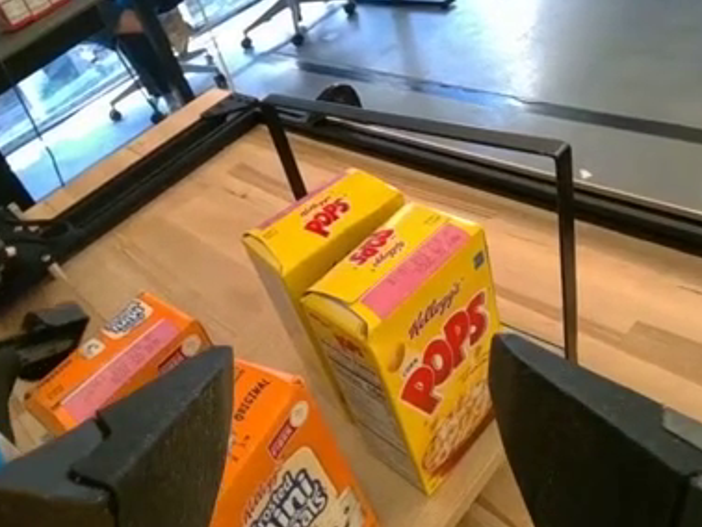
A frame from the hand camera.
Is the gripper pointing at the yellow cereal box @ (400, 305) tightly enough, meaning within 3cm?
a. No b. Yes
-> a
The yellow cereal box @ (400, 305): how far in front of the fingers, along the direction the hand points?
a. 32cm b. 20cm c. 12cm d. 53cm
-> c
